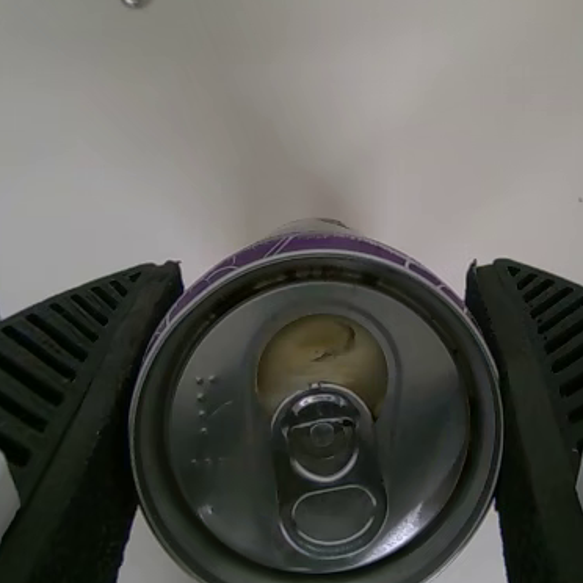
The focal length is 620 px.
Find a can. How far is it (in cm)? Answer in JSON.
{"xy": [317, 423], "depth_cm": 8.8}
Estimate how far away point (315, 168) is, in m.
0.266
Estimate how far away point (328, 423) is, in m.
0.088
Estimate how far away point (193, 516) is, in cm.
8.9
